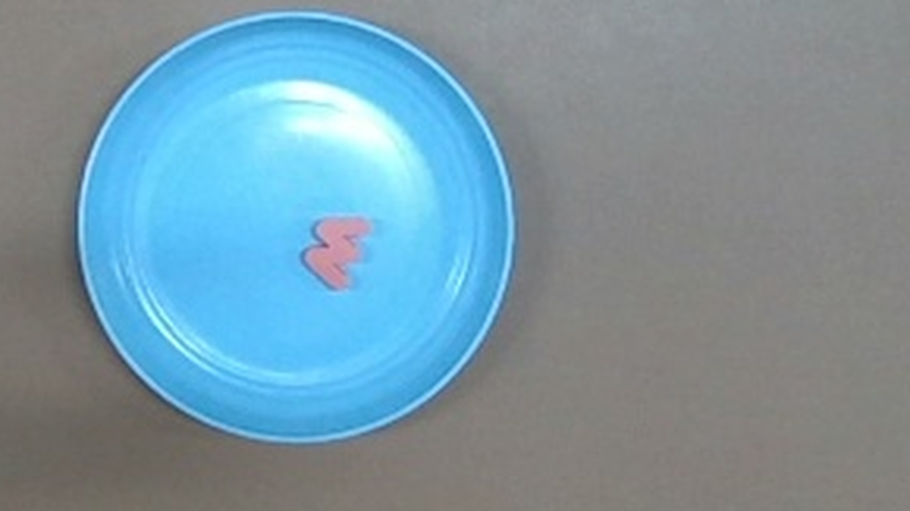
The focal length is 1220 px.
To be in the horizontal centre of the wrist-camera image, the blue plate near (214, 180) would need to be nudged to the right.
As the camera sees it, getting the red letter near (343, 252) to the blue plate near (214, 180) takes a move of 60 millimetres left, 34 millimetres up and 0 millimetres back.
